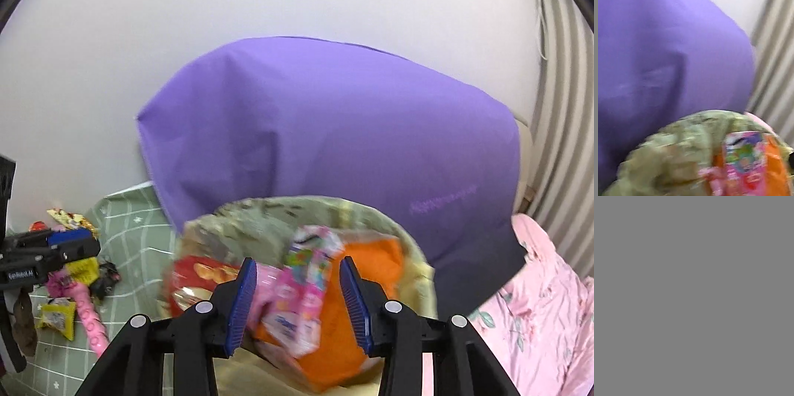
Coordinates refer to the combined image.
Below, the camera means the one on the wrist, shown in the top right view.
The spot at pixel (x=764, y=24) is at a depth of 1495 mm.
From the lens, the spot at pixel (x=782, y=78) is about 1613 mm away.
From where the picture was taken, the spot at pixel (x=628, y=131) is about 321 mm away.
